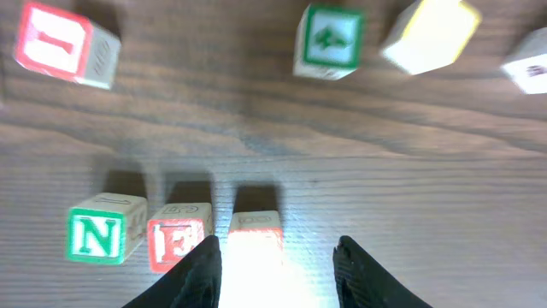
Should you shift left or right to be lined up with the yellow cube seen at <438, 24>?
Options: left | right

right

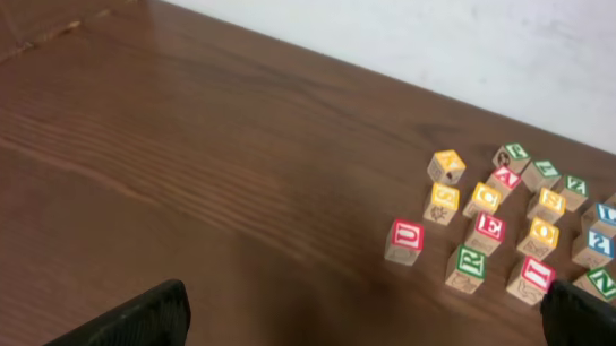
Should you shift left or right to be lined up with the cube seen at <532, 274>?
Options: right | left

right

